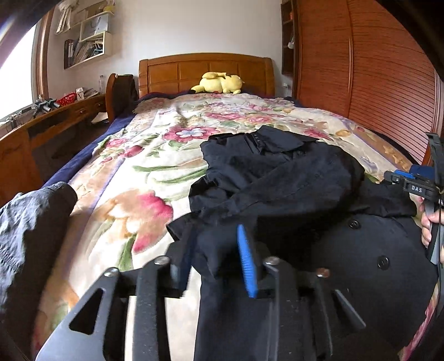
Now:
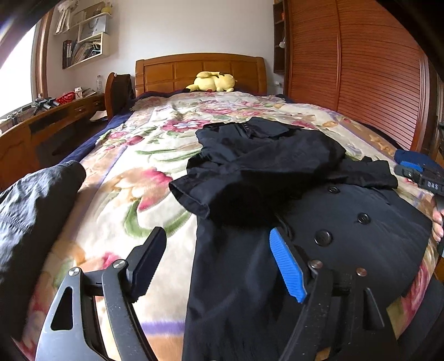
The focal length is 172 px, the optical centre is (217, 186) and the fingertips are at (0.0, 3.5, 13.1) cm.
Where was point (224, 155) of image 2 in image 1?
[232, 178]
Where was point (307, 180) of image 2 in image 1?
[327, 213]
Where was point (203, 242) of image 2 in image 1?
[207, 307]
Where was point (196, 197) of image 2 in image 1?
[199, 248]
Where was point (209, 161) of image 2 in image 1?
[215, 187]
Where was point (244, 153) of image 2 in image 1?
[257, 177]
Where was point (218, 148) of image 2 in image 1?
[226, 169]
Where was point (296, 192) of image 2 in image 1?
[314, 230]
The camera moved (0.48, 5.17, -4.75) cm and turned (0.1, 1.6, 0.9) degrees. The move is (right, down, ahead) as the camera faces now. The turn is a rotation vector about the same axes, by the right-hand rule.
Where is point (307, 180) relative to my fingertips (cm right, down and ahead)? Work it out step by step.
In image 1: (327, 213)
Lens distortion: too large to triangulate
Depth ≈ 25.9 cm
Right of the camera ≈ 15.1 cm
Down from the camera ≈ -1.1 cm
From the fingertips = (right, down, depth) - fingertips = (15.1, -1.1, 25.9) - (0.0, 3.5, 13.1) = (15.1, -4.6, 12.8) cm
Between the fingers? no
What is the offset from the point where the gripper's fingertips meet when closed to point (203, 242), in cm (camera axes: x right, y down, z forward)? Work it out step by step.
In image 1: (207, 307)
Lens distortion: too large to triangulate
Depth ≈ 18.2 cm
Right of the camera ≈ -1.5 cm
Down from the camera ≈ 6.1 cm
From the fingertips = (right, down, depth) - fingertips = (-1.5, 6.1, 18.2) - (0.0, 3.5, 13.1) = (-1.5, 2.6, 5.1) cm
Between the fingers? no
